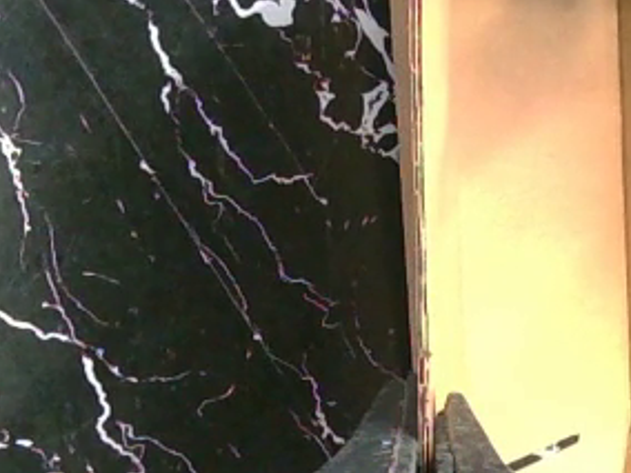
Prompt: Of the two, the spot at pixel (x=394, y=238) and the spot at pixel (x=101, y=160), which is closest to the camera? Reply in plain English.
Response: That's the spot at pixel (x=101, y=160).

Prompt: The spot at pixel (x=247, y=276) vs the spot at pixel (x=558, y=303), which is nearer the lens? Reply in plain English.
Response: Closer: the spot at pixel (x=247, y=276)

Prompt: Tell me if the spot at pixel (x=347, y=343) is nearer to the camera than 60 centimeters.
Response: yes

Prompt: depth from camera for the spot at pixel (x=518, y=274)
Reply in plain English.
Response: It's 31.7 centimeters away.

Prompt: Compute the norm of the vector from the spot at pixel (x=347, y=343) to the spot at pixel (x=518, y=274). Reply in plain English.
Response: The distance is about 7.6 centimeters.

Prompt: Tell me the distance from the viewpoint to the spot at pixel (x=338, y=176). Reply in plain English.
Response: Around 28.2 centimeters.

